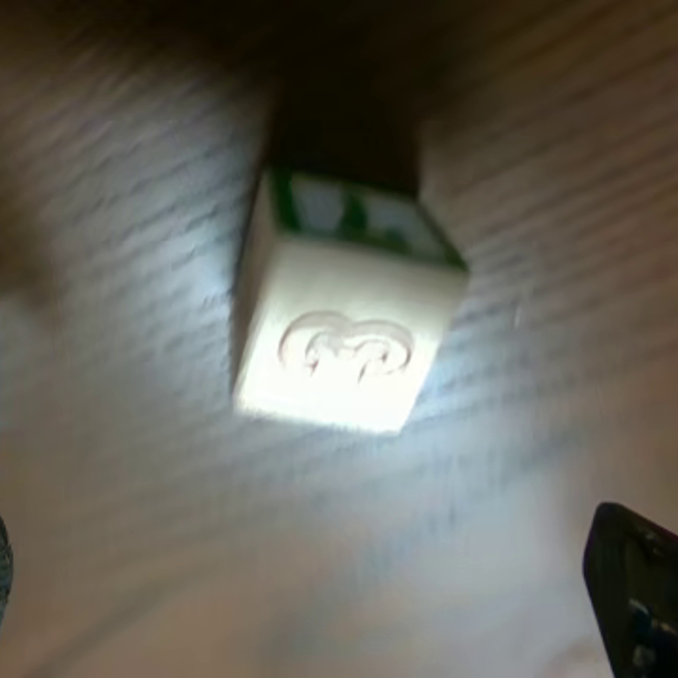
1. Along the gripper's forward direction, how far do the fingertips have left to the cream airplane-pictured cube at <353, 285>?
Around 1.1 cm
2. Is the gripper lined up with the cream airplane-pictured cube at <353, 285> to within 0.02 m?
No
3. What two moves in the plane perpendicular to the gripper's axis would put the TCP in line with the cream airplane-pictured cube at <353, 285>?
Right 1.0 cm, up 4.1 cm
